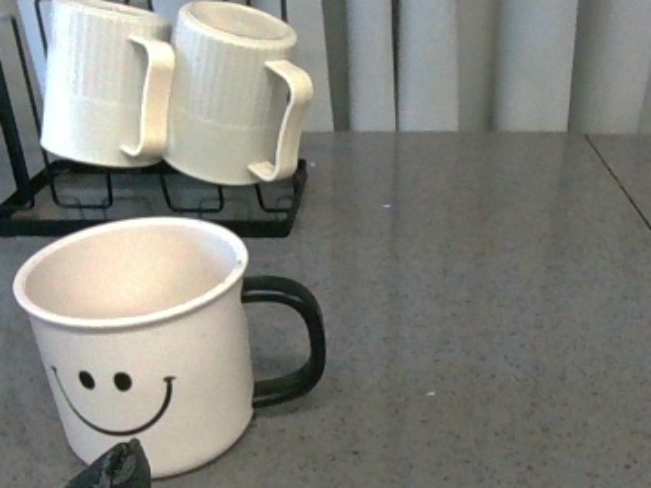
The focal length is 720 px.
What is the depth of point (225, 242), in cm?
33.0
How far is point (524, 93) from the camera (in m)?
0.737
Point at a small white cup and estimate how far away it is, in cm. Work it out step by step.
Position in the image: (111, 57)
Edges: (101, 166), (114, 3)
Size in pixels = √((114 − 101)² + (166 − 3)²) = 164 px
True size ≈ 10.4 cm
Depth = focal length × true size / size in pixels = 720 × 10.4 / 164 = 45.7 cm
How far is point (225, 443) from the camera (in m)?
0.327
